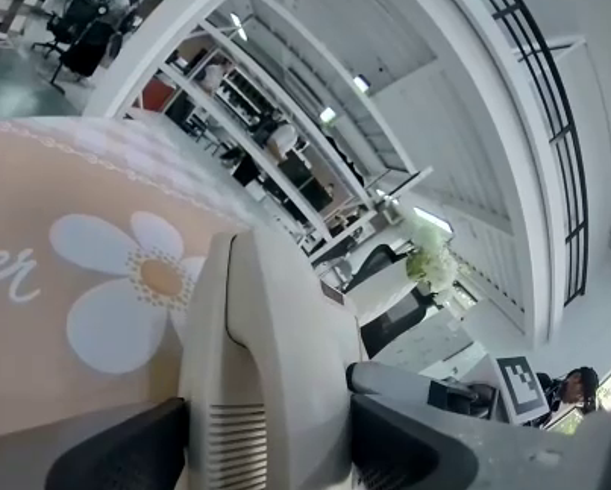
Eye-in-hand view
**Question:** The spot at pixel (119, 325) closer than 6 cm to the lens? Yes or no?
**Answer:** no

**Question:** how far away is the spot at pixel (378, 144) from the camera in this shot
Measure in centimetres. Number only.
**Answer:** 198.1

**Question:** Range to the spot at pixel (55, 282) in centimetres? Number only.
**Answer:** 8.7

